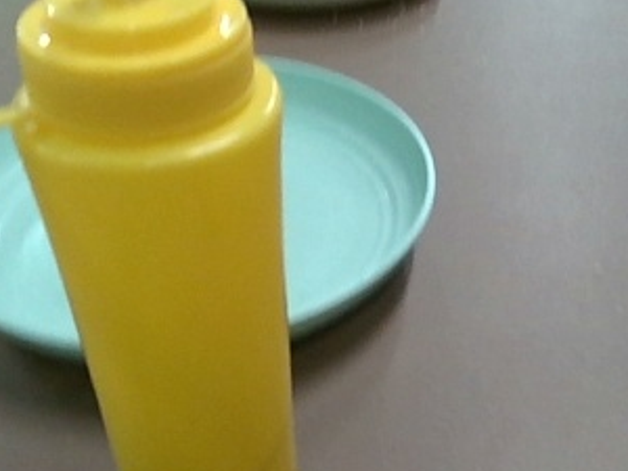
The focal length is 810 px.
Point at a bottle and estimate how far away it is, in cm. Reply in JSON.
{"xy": [147, 103], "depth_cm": 13.0}
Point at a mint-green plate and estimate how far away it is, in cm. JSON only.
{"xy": [356, 170], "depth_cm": 35.2}
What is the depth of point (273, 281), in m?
0.167
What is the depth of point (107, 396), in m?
0.181
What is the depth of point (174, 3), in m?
0.131
